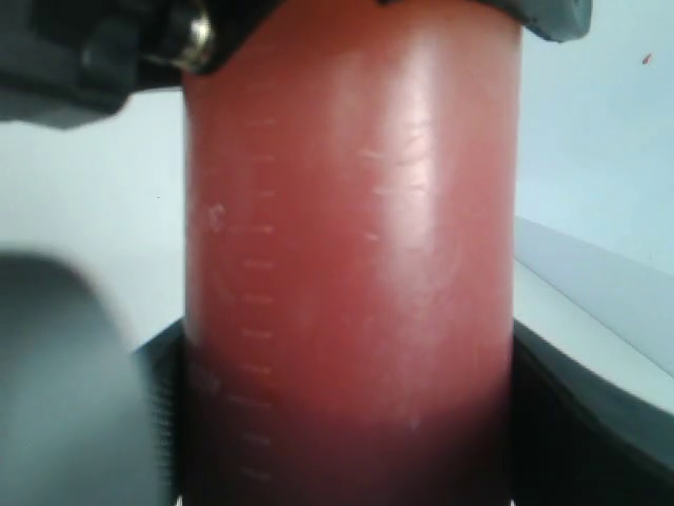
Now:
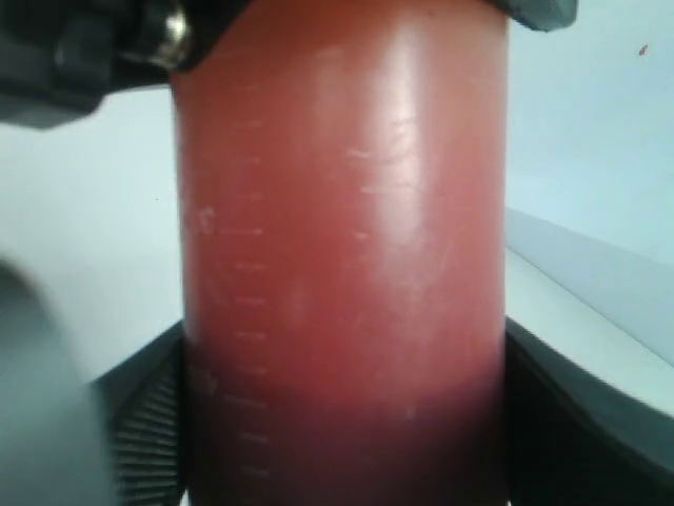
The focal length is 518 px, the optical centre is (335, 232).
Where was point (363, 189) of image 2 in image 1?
[376, 190]
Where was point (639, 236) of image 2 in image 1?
[641, 245]
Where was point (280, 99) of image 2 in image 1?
[295, 100]
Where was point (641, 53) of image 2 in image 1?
[645, 61]
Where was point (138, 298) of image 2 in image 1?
[136, 297]
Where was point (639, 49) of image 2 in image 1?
[643, 57]
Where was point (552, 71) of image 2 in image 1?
[557, 77]
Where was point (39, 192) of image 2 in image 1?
[38, 188]
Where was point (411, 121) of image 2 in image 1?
[426, 124]
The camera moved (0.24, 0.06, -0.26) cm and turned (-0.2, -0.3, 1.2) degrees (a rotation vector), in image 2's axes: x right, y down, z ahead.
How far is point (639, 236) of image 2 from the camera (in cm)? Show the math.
Same point in image 1: (641, 245)
Lens distortion: small
With the camera's turn undone = (641, 245) rotated by (0.2, 0.3, -1.2) degrees = (645, 237)
Shift in x = 645 - 639 = 6 px, too small to triangulate
Estimated depth ≈ 38.0 cm
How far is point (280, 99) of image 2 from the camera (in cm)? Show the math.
Same point in image 1: (295, 100)
Lens distortion: small
With the camera's turn undone = (295, 100) rotated by (0.2, 0.3, -1.2) degrees = (295, 99)
Shift in x = 295 - 280 = 15 px
Pixels from centre = 295 - 335 = -40 px
Depth = (focal length * move right - pixels from centre * move ahead) / shift = (518 * 0.24 - (-40) * (-0.26)) / 15 = (124.32 - 10.4) / 15 = 113.92 / 15 = 7.6 cm
